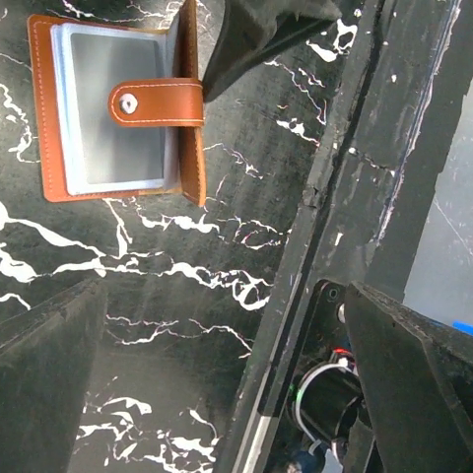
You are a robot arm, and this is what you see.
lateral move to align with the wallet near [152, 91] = 0.034 meters to the left
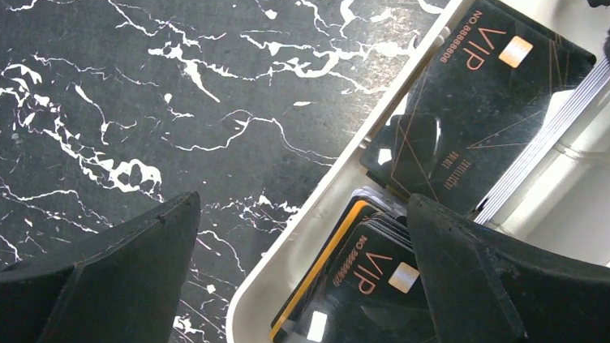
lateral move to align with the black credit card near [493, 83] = 0.082 meters to the right
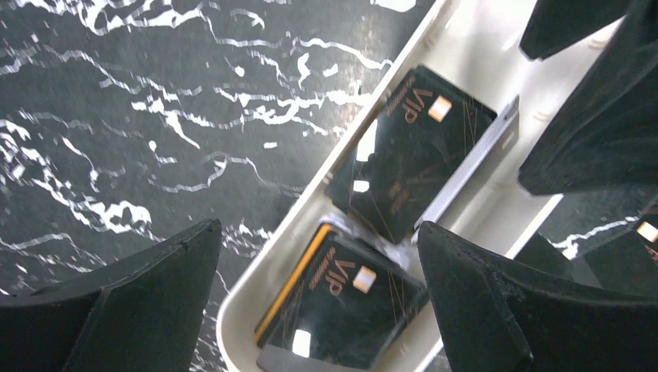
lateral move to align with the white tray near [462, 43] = 0.097 meters to the right
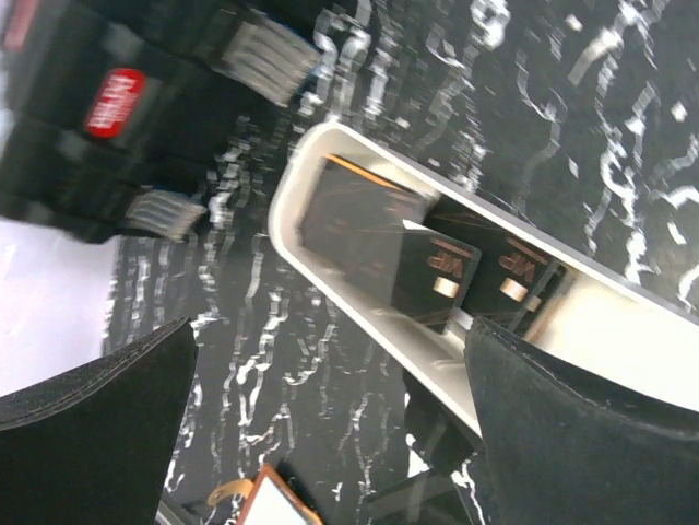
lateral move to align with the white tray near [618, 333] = 0.164 meters to the right
